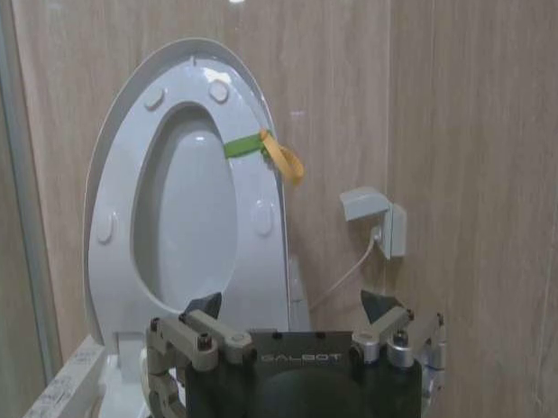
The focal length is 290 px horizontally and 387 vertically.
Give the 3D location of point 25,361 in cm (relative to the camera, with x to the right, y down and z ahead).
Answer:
(-84.0, 38.0, 96.1)

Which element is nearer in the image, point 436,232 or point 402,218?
point 436,232

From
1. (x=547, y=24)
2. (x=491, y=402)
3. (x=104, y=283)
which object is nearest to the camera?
(x=547, y=24)

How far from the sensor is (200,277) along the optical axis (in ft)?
1.97

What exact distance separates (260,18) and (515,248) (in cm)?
74.4

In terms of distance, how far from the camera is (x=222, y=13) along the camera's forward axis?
33.11 inches

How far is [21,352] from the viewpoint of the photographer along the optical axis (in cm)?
94.7

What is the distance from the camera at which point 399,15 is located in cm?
75.3

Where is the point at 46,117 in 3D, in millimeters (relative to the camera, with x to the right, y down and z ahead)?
(-711, -209, 889)

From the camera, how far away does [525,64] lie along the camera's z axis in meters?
0.35

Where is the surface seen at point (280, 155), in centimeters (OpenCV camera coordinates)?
(0.2, -7.0, 51.2)

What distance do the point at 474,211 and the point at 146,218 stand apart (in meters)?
0.59

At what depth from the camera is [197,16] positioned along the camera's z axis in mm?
844

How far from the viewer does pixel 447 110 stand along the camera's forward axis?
53.5 cm

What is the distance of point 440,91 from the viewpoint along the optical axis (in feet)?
1.83

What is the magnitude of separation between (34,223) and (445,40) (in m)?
1.19

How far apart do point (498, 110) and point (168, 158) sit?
0.57m

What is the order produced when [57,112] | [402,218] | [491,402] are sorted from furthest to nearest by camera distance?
[57,112] > [402,218] > [491,402]

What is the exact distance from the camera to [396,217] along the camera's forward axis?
756 mm

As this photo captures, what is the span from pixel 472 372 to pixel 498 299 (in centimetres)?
12.4

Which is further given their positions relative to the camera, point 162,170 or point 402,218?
point 402,218

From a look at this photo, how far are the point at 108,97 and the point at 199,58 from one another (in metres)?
0.44

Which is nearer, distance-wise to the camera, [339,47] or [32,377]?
[339,47]
